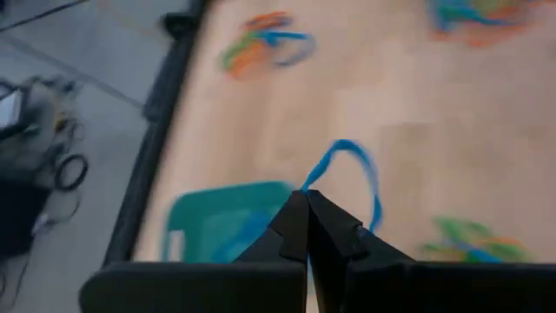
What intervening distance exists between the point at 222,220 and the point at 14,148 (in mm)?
2874

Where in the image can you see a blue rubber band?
[357, 174]

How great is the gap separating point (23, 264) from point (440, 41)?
2.529 meters

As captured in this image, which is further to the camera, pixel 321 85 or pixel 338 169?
pixel 321 85

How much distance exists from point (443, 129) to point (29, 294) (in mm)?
2358

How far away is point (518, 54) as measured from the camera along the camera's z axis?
0.270 meters

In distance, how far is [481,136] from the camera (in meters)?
0.258

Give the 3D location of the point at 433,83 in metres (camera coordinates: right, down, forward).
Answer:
(0.161, -0.080, 0.294)

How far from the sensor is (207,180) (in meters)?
0.370

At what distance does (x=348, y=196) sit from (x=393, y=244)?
6.2 cm

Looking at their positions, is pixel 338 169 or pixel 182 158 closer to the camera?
pixel 338 169

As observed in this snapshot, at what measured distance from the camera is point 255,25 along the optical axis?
0.438 m

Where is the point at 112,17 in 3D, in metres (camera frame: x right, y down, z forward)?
(-1.551, -1.307, 2.574)

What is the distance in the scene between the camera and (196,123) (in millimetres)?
415

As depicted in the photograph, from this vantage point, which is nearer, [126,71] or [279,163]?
[279,163]

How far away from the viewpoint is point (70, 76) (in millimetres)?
2494

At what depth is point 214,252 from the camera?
0.321 meters

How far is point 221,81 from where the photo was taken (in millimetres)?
426
